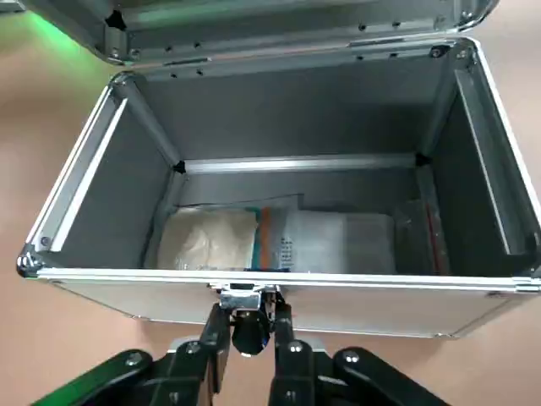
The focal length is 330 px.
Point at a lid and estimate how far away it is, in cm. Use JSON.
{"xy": [127, 31], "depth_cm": 23.6}
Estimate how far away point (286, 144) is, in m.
0.295
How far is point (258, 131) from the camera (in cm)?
28.3
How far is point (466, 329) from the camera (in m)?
0.190
